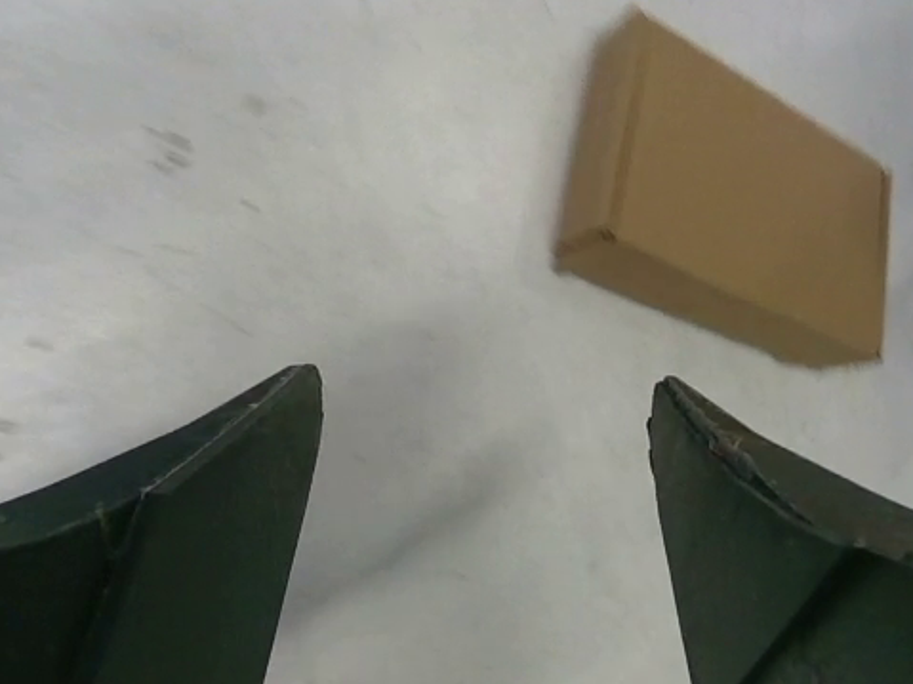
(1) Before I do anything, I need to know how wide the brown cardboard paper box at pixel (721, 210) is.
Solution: 8.5 centimeters.
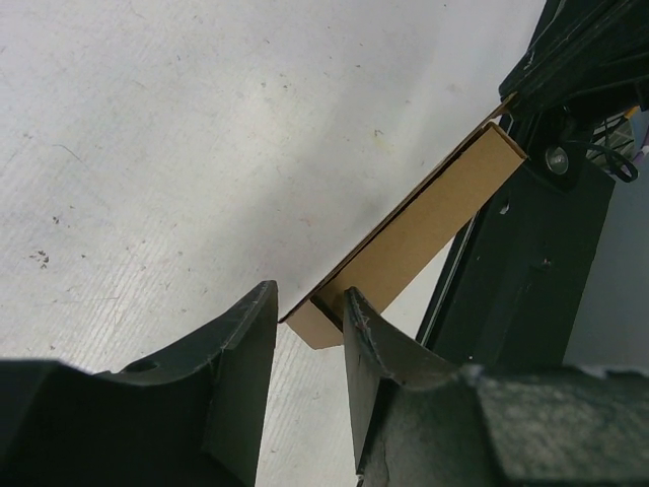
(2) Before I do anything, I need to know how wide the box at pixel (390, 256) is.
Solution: 2.7 centimeters.
